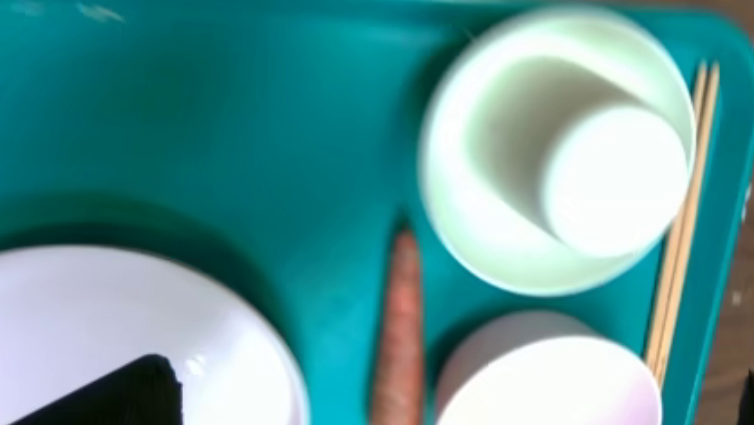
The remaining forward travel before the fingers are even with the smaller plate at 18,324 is 5.0 in.
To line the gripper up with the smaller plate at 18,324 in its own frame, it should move 7.5 in left and 3.7 in down.
